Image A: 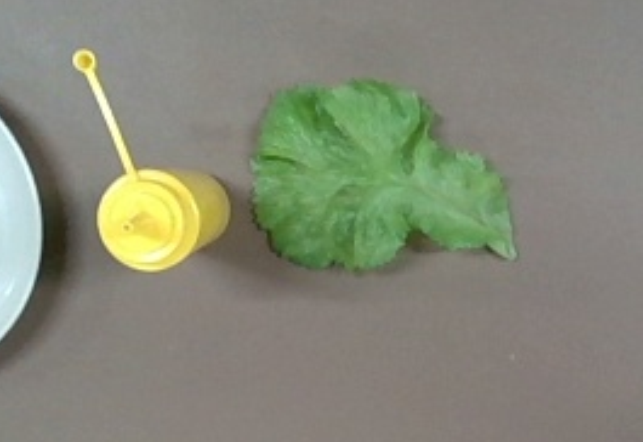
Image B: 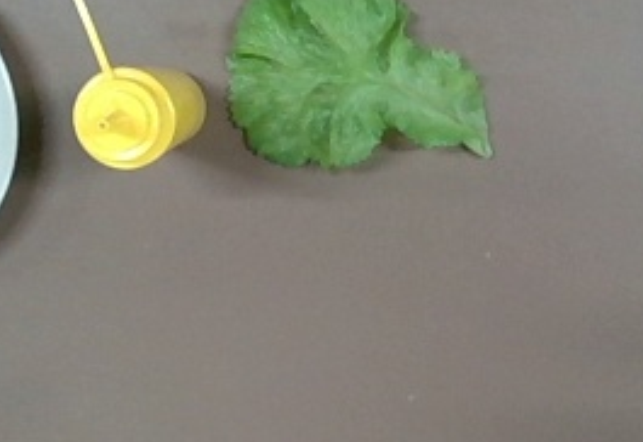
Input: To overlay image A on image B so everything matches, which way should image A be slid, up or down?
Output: Up
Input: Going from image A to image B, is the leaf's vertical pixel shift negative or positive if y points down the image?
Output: Negative
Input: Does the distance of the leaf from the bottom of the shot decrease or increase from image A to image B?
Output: Increase
